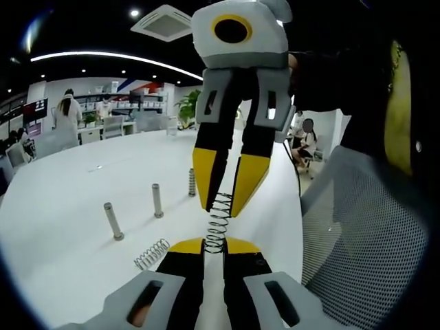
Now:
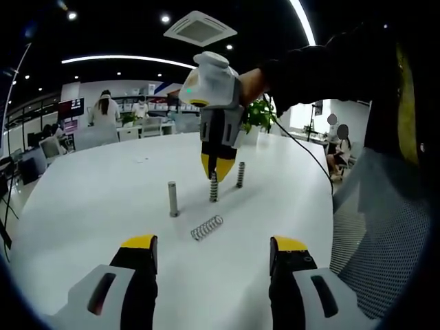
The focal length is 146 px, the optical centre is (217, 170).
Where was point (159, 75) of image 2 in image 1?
[123, 71]
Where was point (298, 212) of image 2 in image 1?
[260, 223]
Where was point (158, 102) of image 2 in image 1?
[121, 99]
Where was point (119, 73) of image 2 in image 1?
[84, 71]
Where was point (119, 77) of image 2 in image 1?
[84, 74]
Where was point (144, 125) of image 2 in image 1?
[105, 125]
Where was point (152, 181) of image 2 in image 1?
[100, 195]
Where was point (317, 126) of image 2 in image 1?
hidden
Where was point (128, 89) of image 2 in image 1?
[92, 86]
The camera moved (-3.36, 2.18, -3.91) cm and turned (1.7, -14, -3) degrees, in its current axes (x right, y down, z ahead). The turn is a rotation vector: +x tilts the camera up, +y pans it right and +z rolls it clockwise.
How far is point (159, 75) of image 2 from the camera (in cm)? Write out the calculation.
In image 1: (123, 71)
Lens distortion: too large to triangulate
Depth ≈ 424.3 cm
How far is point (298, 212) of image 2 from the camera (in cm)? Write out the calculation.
In image 1: (260, 223)
Lens distortion: too large to triangulate
Depth ≈ 24.2 cm
